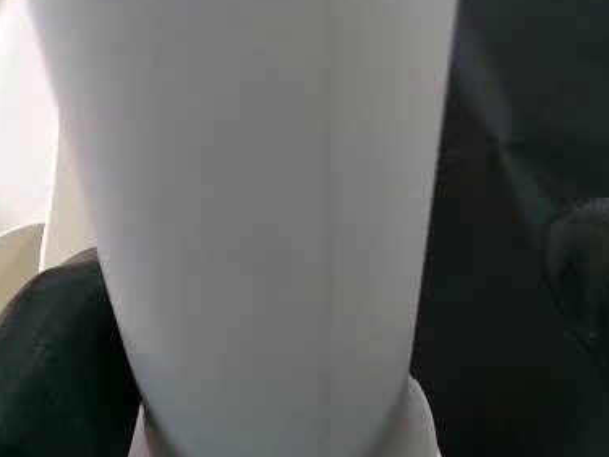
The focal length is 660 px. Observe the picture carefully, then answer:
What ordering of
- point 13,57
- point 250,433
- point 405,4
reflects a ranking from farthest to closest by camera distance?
point 13,57 → point 250,433 → point 405,4

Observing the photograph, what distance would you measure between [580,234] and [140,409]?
6.1 cm

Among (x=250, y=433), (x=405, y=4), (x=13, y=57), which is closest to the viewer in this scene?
(x=405, y=4)

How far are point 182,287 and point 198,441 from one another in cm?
2.2

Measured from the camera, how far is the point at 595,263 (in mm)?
84

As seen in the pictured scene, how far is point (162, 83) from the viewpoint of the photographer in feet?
0.165

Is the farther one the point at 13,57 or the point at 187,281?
the point at 13,57

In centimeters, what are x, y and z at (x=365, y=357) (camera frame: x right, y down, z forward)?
(0.6, 1.3, 6.6)

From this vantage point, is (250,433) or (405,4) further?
(250,433)

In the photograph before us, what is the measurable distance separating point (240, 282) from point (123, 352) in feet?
0.076

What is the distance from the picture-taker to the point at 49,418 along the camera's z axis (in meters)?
0.062

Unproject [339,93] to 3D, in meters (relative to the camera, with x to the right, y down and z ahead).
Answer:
(0.003, -0.010, 0.050)

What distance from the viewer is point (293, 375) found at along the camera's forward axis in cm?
6.5

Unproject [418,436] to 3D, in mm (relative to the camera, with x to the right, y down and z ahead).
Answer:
(14, 25, 81)

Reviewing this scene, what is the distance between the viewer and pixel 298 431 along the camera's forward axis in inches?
2.72

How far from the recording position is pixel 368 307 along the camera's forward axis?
62mm

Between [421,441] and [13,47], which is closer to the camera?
[421,441]

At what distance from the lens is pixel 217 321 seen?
61 mm

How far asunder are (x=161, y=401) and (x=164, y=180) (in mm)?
29

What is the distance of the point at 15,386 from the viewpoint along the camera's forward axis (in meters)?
0.062

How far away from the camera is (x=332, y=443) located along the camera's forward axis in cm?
7.1
